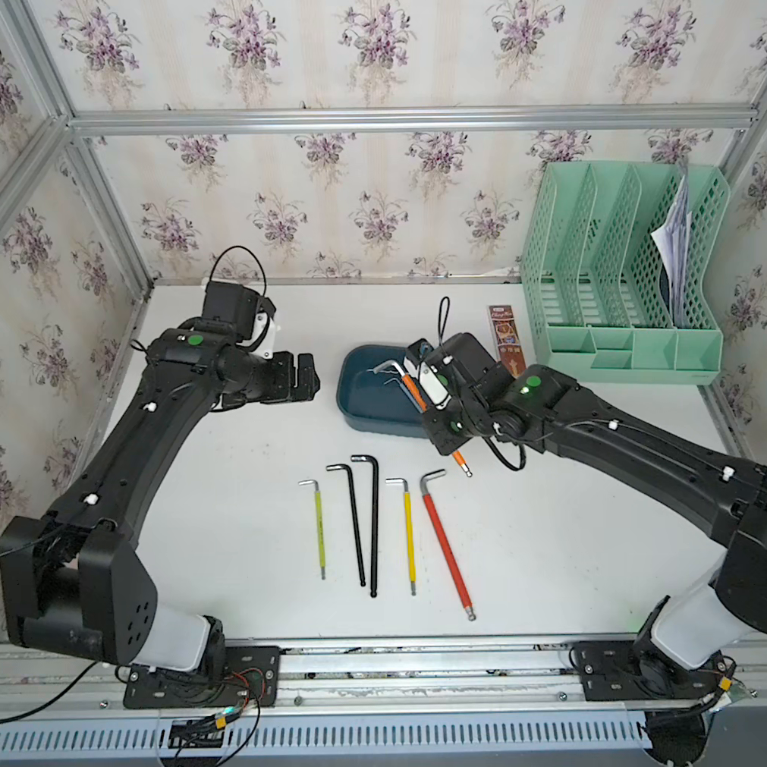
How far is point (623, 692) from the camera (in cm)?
73.4
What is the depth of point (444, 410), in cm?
72.1
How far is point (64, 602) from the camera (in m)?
0.44
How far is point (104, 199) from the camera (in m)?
1.07
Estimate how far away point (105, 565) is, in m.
0.40
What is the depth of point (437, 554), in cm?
85.7
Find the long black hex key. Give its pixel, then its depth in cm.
(374, 556), 84.6 cm
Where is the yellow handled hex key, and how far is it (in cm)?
(410, 512), 89.5 cm
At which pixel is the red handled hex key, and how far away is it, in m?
(447, 556), 0.848 m
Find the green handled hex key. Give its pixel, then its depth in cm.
(321, 547), 86.4 cm
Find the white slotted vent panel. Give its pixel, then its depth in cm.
(593, 727), 71.6 cm
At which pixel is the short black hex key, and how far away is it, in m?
(341, 466), 0.944 m
